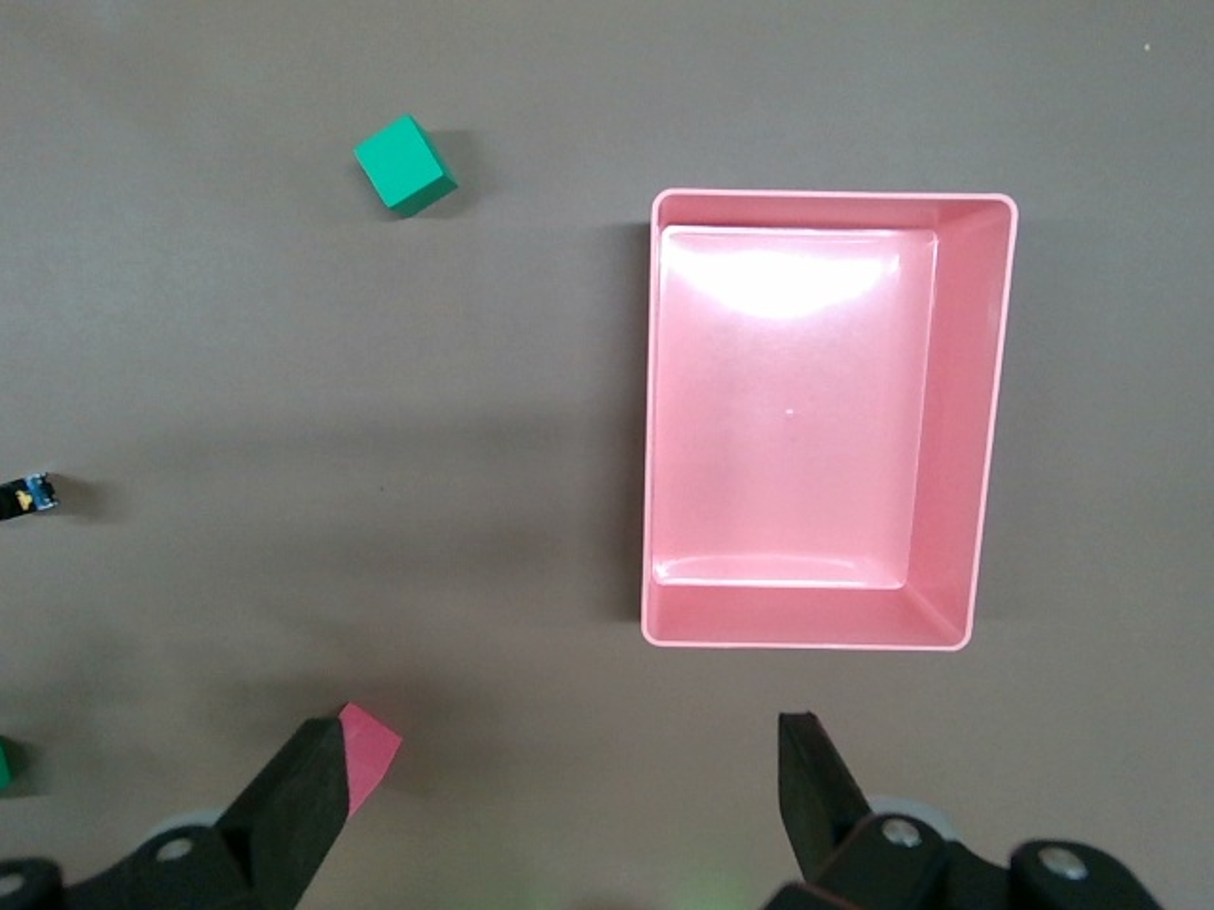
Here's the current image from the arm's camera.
- If I pad the canvas so the pink bin located at (827, 323) ends up centred, which side needs the extra padding, left or right?
1. right
2. left
- 1.
- Which would use up more space in a suitcase: the green cube located at (410, 179) or the pink bin located at (827, 323)?
1. the green cube
2. the pink bin
- 2.
- If the camera pans left, does the pink bin located at (827, 323) leave the frame later or earlier than whatever is at the centre right now?
1. earlier
2. later
- 1.
- With a close-up lens at one fixed working distance, which of the green cube located at (410, 179) or the pink bin located at (827, 323) would take less scanning to image completely?
1. the green cube
2. the pink bin
- 1.
